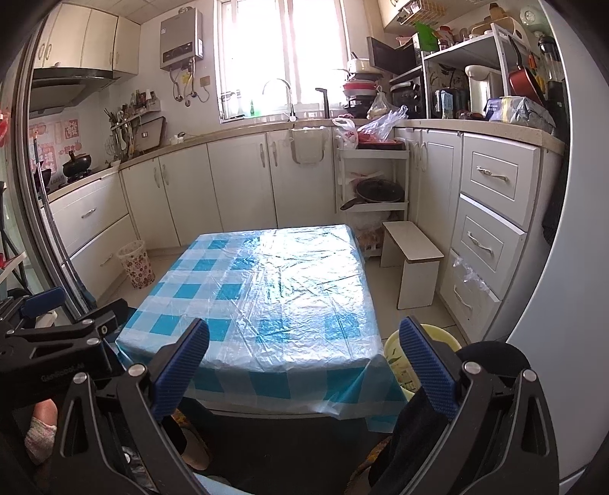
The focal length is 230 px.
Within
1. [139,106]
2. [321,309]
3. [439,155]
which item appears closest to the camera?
[321,309]

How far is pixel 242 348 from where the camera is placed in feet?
1.091

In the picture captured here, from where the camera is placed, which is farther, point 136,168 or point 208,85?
point 208,85

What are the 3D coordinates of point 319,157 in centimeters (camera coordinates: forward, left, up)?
(114.8, -7.8, 50.7)

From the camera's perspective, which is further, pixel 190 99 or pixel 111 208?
pixel 190 99

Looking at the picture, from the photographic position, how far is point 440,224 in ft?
2.773

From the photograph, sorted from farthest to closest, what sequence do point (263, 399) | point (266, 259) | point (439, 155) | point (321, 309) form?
point (439, 155) > point (266, 259) > point (321, 309) > point (263, 399)

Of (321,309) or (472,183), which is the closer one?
(321,309)

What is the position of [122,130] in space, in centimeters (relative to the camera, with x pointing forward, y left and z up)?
(133.5, 156.5, 106.9)

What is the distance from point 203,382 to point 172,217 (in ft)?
4.568

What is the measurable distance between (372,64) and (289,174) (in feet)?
3.079

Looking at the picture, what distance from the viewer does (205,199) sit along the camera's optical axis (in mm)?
1355

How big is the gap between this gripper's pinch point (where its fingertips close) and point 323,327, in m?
0.246

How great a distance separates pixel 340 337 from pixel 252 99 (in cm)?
186.9

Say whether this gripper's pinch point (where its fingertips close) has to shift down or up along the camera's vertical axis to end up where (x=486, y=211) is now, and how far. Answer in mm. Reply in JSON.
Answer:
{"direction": "up", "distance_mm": 167}

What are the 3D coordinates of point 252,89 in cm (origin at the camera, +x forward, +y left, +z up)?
(149.2, 41.4, 132.0)

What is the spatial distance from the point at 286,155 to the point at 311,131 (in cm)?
23.1

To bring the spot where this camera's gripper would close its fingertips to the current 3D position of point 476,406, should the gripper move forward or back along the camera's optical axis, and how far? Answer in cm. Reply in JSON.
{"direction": "back", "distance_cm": 8.3}

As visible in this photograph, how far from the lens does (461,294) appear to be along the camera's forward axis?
27.57 inches

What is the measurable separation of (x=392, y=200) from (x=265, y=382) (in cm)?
109.3

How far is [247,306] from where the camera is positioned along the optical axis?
426 mm

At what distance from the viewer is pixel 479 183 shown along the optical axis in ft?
1.797

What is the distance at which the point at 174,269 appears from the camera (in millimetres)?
562

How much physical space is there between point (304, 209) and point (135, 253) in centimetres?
106.3

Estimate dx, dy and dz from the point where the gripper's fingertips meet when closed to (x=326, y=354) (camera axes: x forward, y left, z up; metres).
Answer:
(0.181, -0.030, -0.103)

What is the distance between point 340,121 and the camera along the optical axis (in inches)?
41.26

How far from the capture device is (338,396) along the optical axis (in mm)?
274
